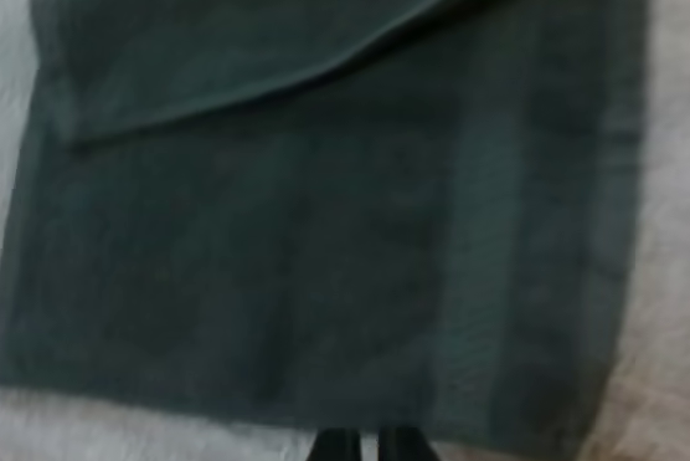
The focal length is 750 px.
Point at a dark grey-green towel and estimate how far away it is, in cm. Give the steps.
Position in the image: (327, 208)
Edges: (21, 153), (634, 229)
Span in pixels = sqrt((634 - 21)^2 + (229 - 153)^2) = 618 px
True span ≈ 27.4 cm
Distance = focal length * true span / span in pixels = 750 * 27.4 / 618 = 33.3 cm
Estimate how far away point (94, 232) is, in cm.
34.3
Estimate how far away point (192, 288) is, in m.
0.328
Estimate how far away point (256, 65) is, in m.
0.340
